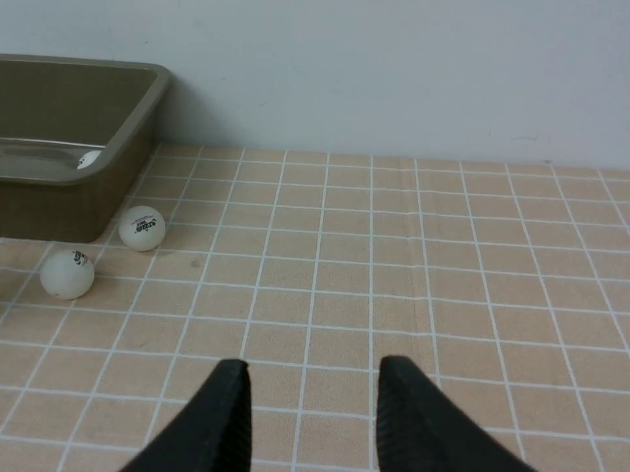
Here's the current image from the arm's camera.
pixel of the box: (137,124)
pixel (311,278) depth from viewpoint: 0.506 metres
